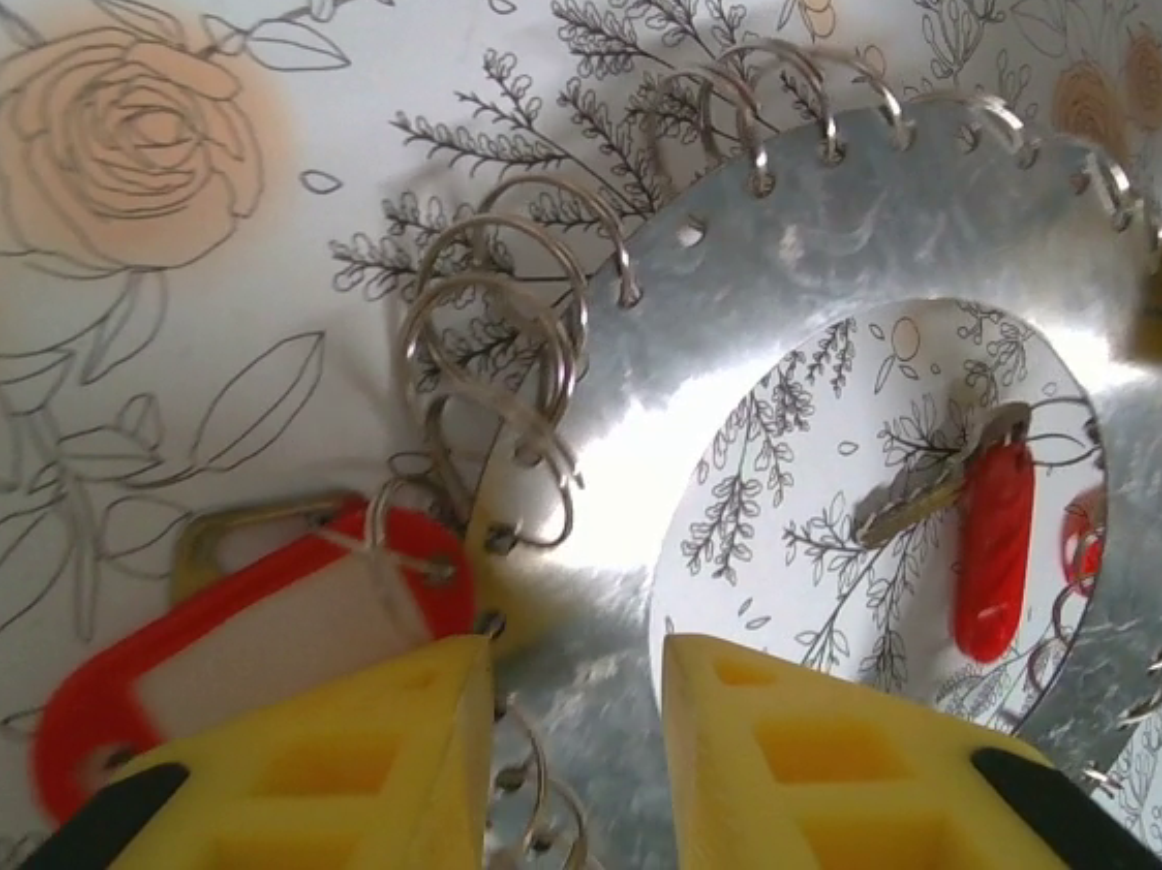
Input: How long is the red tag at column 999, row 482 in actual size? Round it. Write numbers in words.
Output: Two inches
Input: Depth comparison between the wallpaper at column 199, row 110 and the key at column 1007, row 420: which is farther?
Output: The key
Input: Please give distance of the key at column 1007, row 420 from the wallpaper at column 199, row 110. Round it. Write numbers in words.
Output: Seven inches
